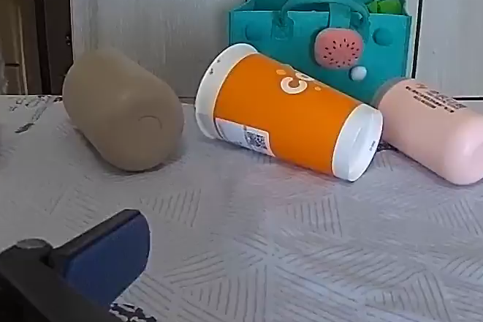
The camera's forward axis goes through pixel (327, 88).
How many inches is the orange cup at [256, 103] from the camera along each axis? The axes are x right, y down, z forward; give signed x, y, z.
(-2.0, 0.4, 16.6)

